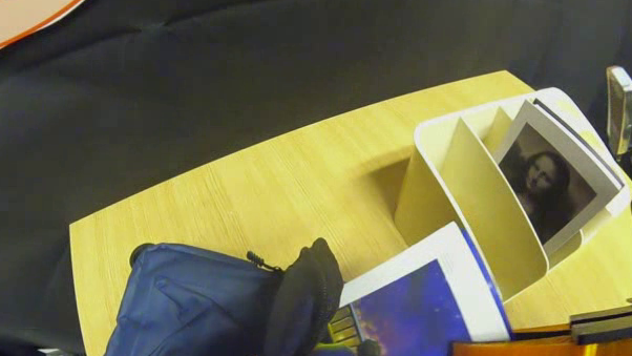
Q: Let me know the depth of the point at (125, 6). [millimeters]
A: 271 mm
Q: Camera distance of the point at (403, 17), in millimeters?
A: 466 mm
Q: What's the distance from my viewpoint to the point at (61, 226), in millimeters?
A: 492 mm
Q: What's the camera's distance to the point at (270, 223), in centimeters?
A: 51.8 cm
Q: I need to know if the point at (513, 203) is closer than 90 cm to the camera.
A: Yes
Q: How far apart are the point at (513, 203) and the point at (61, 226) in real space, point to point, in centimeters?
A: 73.2 cm
